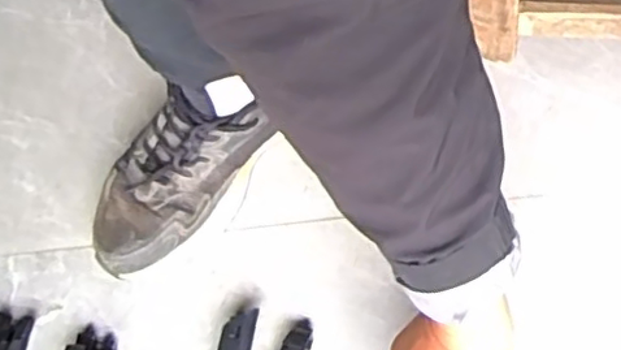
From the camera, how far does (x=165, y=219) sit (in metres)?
0.681

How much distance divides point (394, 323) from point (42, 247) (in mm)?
341

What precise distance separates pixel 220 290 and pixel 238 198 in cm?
8.8

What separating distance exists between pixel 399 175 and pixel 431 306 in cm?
12.4

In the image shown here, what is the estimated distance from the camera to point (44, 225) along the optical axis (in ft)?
2.519

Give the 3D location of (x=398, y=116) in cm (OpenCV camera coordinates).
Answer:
(4.2, -2.8, 35.4)

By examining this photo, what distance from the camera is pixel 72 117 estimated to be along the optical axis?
821 mm

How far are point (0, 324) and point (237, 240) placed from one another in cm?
21.1

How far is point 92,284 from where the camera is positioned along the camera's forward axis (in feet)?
2.378

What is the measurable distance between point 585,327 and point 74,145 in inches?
20.78

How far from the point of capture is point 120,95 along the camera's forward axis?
829 millimetres

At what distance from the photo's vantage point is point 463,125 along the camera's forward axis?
0.391 meters

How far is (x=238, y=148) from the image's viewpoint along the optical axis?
0.681 meters

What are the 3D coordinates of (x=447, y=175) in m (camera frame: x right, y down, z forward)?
(0.075, 0.000, 0.400)

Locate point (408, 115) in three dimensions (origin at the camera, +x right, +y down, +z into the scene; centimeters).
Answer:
(4.7, -2.8, 35.4)

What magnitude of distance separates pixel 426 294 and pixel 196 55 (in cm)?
24.0

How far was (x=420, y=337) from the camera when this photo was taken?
51.8cm

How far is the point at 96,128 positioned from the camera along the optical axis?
2.660 feet
